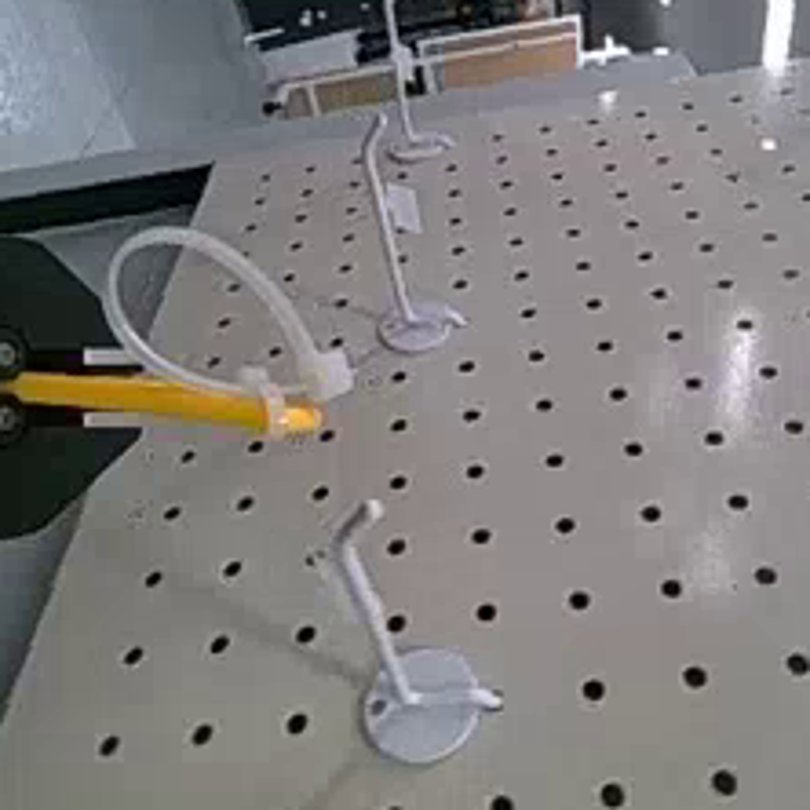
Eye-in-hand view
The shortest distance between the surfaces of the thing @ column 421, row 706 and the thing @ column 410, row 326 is 14.4 centimeters.
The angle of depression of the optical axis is 43 degrees.
